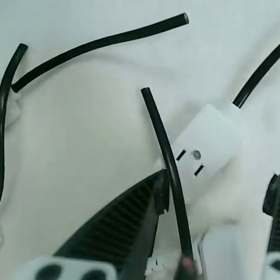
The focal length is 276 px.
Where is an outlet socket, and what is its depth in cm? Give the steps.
Position in the image: (207, 143)
Edges: (183, 130), (224, 166)
Apparent size = √((224 - 183)² + (166 - 130)²) = 55 px
True size ≈ 3.1 cm
Distance from the camera = focal length · true size / apparent size = 276 · 3.1 / 55 = 15.6 cm
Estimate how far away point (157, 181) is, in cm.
12.5
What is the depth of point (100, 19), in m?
0.181
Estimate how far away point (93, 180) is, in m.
0.187
